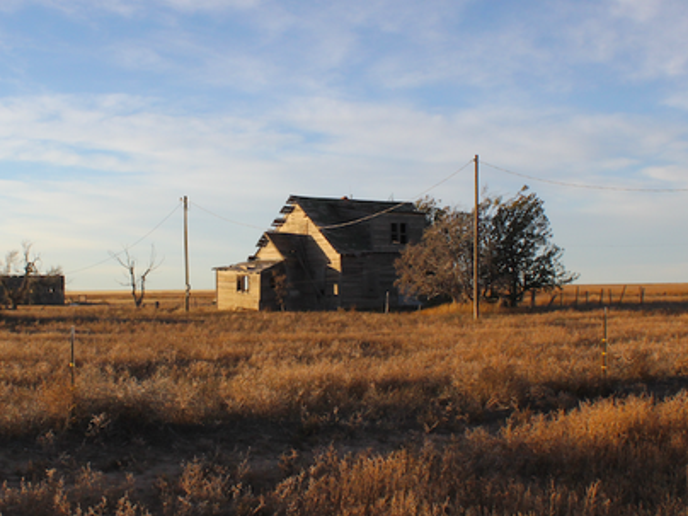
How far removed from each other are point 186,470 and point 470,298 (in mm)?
32187

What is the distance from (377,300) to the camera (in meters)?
42.1

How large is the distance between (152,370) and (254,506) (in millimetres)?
7671

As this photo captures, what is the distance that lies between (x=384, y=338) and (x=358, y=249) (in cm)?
2198

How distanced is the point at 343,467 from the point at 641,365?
839cm

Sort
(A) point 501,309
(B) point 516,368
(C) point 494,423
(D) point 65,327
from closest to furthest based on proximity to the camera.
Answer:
(C) point 494,423, (B) point 516,368, (D) point 65,327, (A) point 501,309

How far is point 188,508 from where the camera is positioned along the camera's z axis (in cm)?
605

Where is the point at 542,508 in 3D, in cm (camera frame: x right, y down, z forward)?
(169, 215, 611)

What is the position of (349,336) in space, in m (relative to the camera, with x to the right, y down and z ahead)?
(0.15, 2.39, 20.85)

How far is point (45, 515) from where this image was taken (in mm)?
5871

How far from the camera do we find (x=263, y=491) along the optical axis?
22.0ft

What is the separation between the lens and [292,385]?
10.4 meters

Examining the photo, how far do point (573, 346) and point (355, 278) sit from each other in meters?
24.0

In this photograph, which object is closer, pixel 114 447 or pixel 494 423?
pixel 114 447

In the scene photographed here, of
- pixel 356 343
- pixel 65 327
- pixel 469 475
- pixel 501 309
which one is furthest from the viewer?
pixel 501 309

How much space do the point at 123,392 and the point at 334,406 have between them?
2.97 meters

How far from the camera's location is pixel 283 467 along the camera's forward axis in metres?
7.29

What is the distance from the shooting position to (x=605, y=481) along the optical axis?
707cm

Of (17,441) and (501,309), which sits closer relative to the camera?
(17,441)

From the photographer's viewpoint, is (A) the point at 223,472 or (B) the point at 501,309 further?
(B) the point at 501,309

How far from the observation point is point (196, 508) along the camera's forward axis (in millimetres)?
6118

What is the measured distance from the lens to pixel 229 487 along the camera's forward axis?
21.7 feet

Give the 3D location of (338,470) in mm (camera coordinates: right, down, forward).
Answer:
(-76, 2201, 7133)
